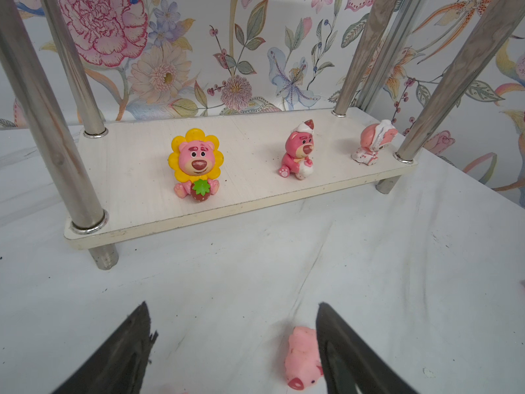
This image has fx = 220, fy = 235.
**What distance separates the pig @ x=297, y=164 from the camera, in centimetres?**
28.0 centimetres

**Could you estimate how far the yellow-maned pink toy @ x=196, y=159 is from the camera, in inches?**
8.7 inches

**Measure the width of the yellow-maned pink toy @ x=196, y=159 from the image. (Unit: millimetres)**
53 millimetres

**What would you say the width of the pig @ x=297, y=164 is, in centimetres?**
3.3 centimetres

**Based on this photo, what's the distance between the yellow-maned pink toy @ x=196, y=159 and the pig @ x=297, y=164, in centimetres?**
13.1 centimetres

